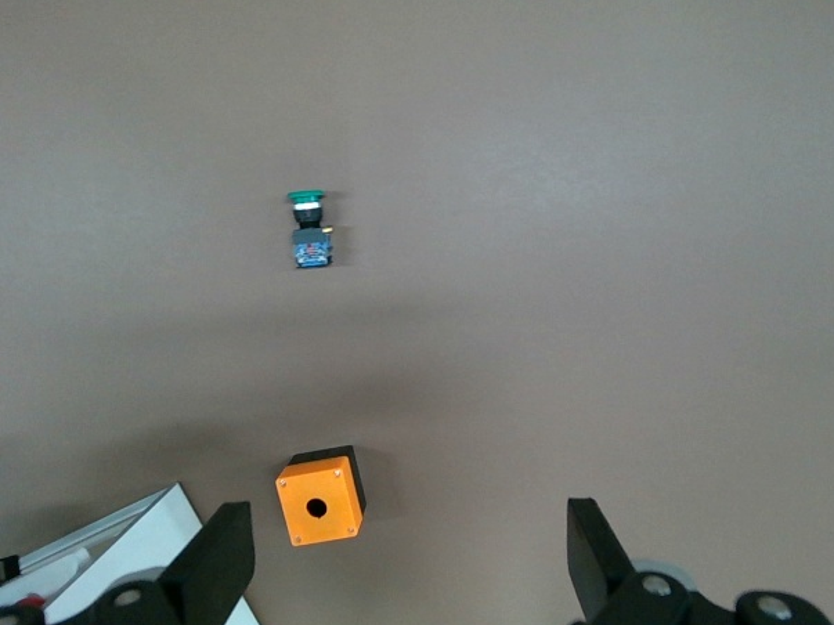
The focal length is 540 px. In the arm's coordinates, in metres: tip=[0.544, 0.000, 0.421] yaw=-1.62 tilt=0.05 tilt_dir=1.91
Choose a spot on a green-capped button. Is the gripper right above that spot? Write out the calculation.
Green-capped button: at (307, 231)
Going straight down, the gripper lands at: (451, 316)
Gap right in the image ≈ -0.145 m
Gap up in the image ≈ 0.093 m
Image right, in the arm's axes = (cos(yaw), sin(yaw)) = (cos(-1.62), sin(-1.62)) = (-0.049, -0.999)
Image up, in the arm's axes = (-sin(yaw), cos(yaw)) = (0.999, -0.049)
Move = gap right * image right + gap up * image up = -0.145 * (-0.049, -0.999) + 0.093 * (0.999, -0.049) = (0.100, 0.140) m
New position = tip + move = (0.544, 0.000) + (0.100, 0.140) = (0.644, 0.140) m
Distance to move = sqrt(0.100^2 + 0.140^2) = 0.172 m
Lined up (within 0.02 m)? 0.172 >= 0.02, so no
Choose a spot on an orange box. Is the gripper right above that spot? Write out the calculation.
Orange box: at (318, 499)
Going straight down, the gripper lands at: (451, 316)
Gap right in the image ≈ -0.142 m
Gap up in the image ≈ -0.188 m
Image right, in the arm's axes = (cos(yaw), sin(yaw)) = (cos(-1.62), sin(-1.62)) = (-0.049, -0.999)
Image up, in the arm's axes = (-sin(yaw), cos(yaw)) = (0.999, -0.049)
Move = gap right * image right + gap up * image up = -0.142 * (-0.049, -0.999) + (-0.188) * (0.999, -0.049) = (-0.181, 0.151) m
New position = tip + move = (0.544, 0.000) + (-0.181, 0.151) = (0.363, 0.151) m
Distance to move = sqrt((-0.181)^2 + 0.151^2) = 0.236 m
Lined up (within 0.02 m)? 0.236 >= 0.02, so no
